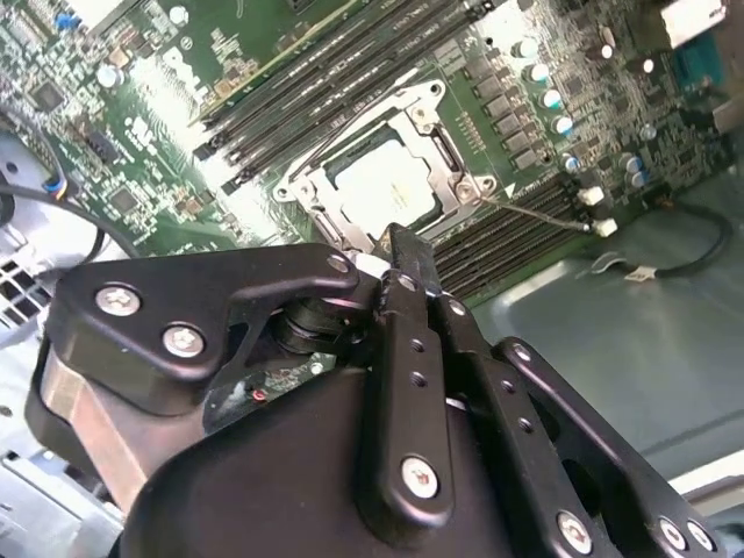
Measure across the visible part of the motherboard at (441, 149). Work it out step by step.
True size ≈ 35.2 cm
Edges: (58, 149), (727, 149)
Apparent size = 727 − 58 = 669 px
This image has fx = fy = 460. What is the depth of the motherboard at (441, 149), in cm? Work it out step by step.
Distance from the camera = focal length × true size / apparent size = 460 × 35.2 / 669 = 24.2 cm
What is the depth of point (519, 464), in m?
0.073
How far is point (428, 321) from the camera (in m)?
0.126
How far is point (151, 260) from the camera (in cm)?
8.1
